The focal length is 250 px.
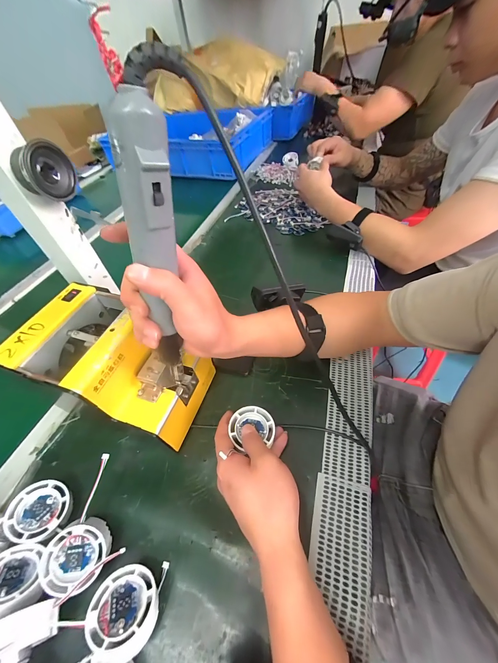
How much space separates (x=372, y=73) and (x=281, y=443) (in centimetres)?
202.4

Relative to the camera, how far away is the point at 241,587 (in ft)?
0.758

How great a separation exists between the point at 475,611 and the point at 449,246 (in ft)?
1.749

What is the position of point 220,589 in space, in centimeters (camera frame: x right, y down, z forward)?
(-2.7, 24.3, 23.3)

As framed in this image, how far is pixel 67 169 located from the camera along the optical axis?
0.899 ft

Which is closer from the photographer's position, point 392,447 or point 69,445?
point 69,445

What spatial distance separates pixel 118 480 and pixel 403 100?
1237 millimetres

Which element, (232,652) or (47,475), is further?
(47,475)

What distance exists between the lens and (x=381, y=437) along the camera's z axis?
0.499 m

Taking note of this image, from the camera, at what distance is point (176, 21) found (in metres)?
1.390

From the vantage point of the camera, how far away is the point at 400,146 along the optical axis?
925 mm

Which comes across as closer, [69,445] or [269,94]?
[69,445]

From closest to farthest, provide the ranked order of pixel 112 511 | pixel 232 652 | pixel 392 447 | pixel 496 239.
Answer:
pixel 232 652, pixel 112 511, pixel 392 447, pixel 496 239

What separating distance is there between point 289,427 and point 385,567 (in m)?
0.268

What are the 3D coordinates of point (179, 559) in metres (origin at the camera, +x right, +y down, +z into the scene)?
(-0.070, 0.229, 0.250)

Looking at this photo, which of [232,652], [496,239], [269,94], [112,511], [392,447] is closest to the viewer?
[232,652]

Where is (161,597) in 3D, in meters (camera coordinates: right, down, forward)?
(-0.082, 0.250, 0.232)

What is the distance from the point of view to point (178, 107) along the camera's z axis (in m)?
1.177

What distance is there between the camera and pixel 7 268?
33.17 inches

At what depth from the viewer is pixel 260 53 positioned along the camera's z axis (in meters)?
1.090

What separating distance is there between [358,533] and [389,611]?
0.201 metres

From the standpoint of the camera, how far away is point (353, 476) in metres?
0.278

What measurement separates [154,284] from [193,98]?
4.490 ft
